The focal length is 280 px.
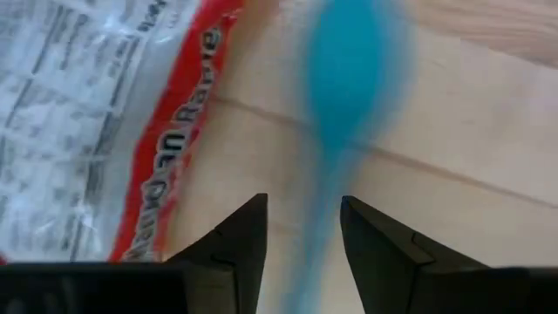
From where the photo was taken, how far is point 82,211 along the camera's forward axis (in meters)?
0.077

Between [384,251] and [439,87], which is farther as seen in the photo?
[439,87]

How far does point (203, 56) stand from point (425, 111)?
0.078 meters

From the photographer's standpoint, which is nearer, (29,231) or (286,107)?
(29,231)

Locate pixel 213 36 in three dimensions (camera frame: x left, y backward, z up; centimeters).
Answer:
(1.8, -7.7, 3.3)

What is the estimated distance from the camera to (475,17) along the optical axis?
0.092 metres

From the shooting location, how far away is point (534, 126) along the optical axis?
0.098 m

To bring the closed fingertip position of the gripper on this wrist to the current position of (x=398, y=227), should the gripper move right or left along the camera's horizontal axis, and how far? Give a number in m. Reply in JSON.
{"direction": "right", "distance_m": 0.022}

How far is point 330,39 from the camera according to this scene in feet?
0.326

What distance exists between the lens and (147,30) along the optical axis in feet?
0.226

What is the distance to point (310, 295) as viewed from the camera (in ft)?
0.412

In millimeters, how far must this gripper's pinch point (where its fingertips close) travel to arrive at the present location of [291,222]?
13

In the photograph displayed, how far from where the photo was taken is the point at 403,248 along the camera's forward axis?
6.5 centimetres

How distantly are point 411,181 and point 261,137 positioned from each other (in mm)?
60

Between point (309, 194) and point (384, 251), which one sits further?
point (309, 194)

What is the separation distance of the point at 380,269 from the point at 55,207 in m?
0.088

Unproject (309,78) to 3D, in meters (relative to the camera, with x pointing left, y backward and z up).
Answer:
(-0.011, -0.103, 0.029)

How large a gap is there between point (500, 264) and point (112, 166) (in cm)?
14.4

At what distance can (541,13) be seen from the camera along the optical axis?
9.0 centimetres

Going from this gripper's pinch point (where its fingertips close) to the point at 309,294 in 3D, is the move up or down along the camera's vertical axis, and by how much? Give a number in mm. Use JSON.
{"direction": "down", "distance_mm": 42}

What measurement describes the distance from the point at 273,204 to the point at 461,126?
76 millimetres

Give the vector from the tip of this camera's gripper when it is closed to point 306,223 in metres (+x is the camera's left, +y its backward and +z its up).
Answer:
(-0.001, -0.008, -0.009)

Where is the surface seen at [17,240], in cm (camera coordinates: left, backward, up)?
(7.3, -7.8, -2.3)

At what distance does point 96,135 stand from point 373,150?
0.090 m

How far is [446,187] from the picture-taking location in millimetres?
107
